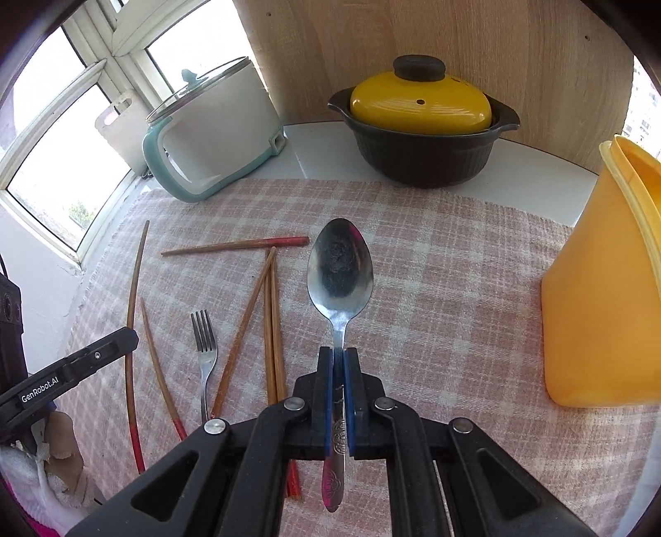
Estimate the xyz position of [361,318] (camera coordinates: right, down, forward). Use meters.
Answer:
(0.022, 0.024, 0.191)

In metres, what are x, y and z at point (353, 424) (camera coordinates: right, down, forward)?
(0.007, 0.043, 0.071)

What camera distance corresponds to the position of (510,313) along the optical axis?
0.16 meters

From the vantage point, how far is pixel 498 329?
16.1 centimetres

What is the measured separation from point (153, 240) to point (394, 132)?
0.36 metres

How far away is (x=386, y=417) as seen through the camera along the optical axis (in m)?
0.07

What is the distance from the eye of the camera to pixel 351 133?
310 mm

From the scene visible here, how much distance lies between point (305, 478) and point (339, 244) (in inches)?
6.53

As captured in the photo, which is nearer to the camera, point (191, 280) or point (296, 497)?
point (296, 497)

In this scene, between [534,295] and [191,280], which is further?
[191,280]

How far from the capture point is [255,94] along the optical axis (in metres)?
0.25

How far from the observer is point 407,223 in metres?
0.22

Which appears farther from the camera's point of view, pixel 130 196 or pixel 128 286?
pixel 130 196

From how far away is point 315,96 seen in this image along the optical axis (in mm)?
304

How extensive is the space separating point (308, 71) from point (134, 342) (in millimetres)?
389

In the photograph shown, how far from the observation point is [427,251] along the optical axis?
20.2cm

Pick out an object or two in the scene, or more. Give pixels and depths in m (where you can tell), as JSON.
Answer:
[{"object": "fork", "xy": [205, 343], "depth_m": 0.214}, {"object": "spoon", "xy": [340, 269], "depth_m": 0.132}, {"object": "yellow tub", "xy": [599, 298]}, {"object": "pot", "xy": [422, 120], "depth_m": 0.162}]

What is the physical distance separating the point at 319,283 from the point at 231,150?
10.00 inches
